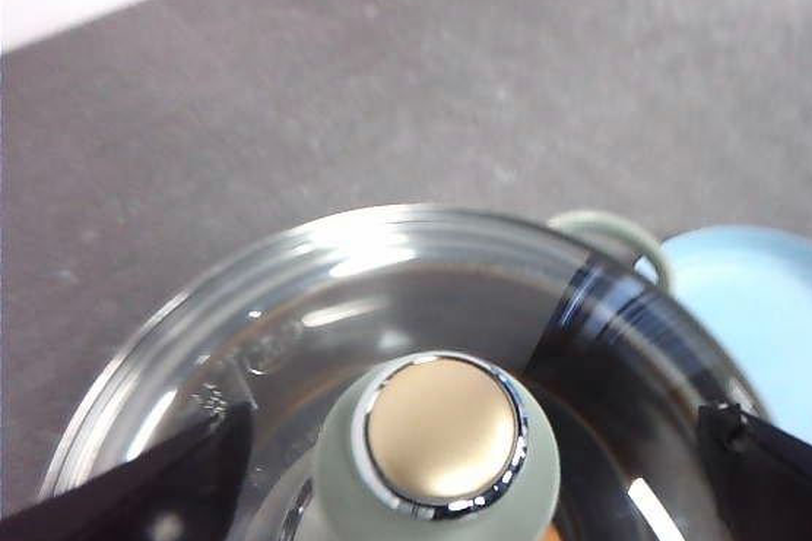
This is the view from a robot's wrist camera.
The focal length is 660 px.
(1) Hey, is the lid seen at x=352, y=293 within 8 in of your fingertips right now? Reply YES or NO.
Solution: YES
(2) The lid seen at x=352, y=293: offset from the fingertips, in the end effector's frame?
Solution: left: 2.1 in, down: 1.2 in, forward: 5.9 in
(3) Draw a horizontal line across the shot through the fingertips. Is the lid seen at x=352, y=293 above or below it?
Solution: above
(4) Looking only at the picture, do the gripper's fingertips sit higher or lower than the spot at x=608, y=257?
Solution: lower
